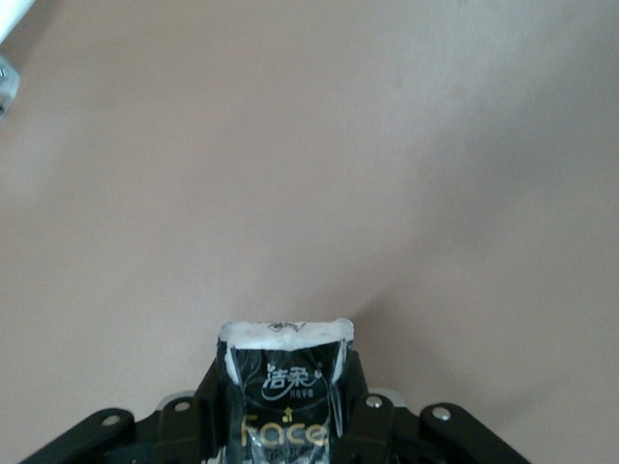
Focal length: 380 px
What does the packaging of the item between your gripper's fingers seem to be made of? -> It seems to be made of shiny, flexible plastic.
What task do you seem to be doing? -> Holding or moving a small packet
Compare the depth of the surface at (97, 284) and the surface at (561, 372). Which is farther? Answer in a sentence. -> That's the surface at (97, 284).
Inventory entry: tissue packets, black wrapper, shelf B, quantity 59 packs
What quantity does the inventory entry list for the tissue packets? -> The entry lists 59 packs.
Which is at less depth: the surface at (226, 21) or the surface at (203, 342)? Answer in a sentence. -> The surface at (226, 21) is nearer the lens.
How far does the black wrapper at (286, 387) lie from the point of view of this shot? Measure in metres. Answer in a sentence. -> I'd estimate 0.135 m.
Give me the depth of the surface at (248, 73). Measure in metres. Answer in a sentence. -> The surface at (248, 73) sits about 0.322 m away.
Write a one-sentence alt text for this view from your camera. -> A black gripper holds a shiny black packet with white and gold lettering against a plain, pale surface.
